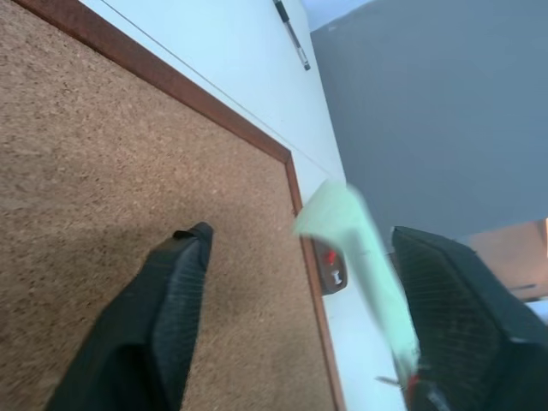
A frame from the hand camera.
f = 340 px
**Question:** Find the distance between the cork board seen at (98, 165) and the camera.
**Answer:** approximately 12.0 cm

